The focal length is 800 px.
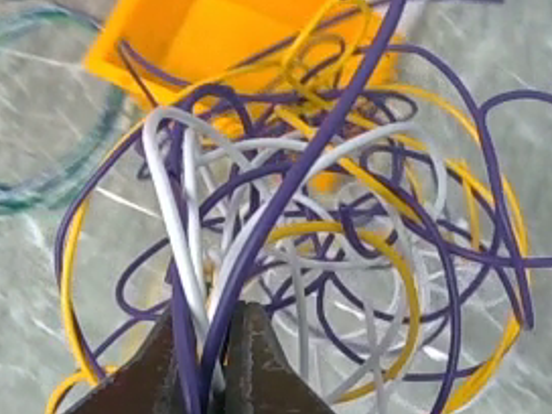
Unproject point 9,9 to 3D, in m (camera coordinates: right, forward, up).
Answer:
(-0.220, 0.649, 0.163)

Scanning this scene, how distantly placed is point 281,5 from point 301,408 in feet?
1.66

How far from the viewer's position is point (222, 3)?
0.61 meters

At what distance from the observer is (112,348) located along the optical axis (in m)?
0.57

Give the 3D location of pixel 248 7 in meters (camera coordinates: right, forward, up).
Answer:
(-0.021, 0.604, 0.151)

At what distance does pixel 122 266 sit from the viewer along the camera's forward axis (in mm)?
580

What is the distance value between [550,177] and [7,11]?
44.4 cm

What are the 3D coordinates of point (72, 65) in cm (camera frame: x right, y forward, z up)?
(-16.2, 62.7, 11.2)

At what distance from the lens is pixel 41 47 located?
0.64 m

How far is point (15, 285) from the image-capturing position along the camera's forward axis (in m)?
0.59

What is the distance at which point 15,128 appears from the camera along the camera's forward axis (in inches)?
24.53

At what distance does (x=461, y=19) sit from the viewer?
1.892 ft

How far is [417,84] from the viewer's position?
0.57 metres

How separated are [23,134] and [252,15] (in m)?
0.20

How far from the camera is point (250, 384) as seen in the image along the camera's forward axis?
0.10 m

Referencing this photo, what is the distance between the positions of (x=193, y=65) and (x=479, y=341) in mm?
289
